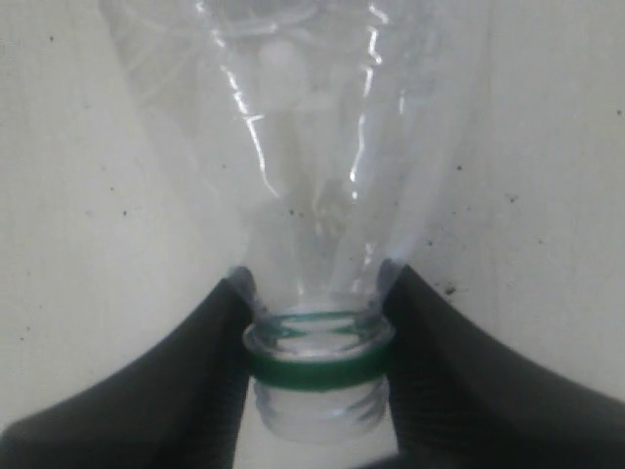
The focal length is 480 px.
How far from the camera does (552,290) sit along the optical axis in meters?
0.123

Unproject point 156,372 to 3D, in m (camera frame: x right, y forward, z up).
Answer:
(-0.025, 0.080, -0.026)

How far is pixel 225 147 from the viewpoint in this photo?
0.498 feet

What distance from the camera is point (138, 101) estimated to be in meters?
0.156

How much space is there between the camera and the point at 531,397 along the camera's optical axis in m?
0.070

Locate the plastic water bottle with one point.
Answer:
(322,176)

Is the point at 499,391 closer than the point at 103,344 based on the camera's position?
Yes

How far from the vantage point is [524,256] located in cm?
12.4

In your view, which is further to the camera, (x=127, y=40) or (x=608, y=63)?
(x=127, y=40)

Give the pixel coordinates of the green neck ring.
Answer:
(317,369)

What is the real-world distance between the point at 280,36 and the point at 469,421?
11.0 centimetres

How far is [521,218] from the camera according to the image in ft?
0.404

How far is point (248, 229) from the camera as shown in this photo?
6.08 inches

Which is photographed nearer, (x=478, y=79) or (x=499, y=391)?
(x=499, y=391)

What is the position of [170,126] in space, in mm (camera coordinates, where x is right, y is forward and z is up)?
(-45, 155, 28)

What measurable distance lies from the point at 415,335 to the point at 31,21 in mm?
160

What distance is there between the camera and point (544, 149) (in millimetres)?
119

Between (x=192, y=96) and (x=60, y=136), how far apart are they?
5.3 cm

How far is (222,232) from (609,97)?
11.3 cm
